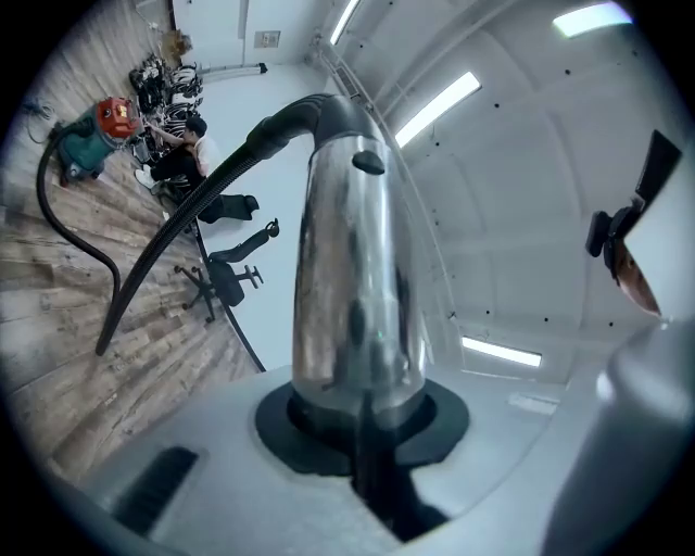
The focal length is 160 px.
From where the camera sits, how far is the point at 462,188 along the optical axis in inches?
85.26

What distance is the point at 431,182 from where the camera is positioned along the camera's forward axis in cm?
254.5

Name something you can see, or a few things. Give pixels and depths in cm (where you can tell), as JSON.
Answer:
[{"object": "office chair", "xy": [223, 277], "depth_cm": 136.9}, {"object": "mirror-smooth chrome tube", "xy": [353, 283]}]

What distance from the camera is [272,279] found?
2.304 m

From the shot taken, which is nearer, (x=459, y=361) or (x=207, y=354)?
(x=207, y=354)

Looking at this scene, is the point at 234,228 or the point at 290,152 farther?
the point at 290,152

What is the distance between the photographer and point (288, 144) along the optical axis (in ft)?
7.628

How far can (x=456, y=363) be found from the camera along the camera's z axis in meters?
3.142

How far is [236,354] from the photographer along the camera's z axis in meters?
1.726

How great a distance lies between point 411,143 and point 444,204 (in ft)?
4.116

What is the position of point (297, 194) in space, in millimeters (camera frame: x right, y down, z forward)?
(-916, -1318, 2450)

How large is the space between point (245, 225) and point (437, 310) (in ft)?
12.803

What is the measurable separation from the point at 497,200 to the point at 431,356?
10.141 feet

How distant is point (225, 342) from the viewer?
1609 millimetres

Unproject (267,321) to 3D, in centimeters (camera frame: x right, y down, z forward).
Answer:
(-128.6, 69.9, 226.6)

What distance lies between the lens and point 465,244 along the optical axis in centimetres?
258.7

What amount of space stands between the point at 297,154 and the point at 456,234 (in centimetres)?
315.7
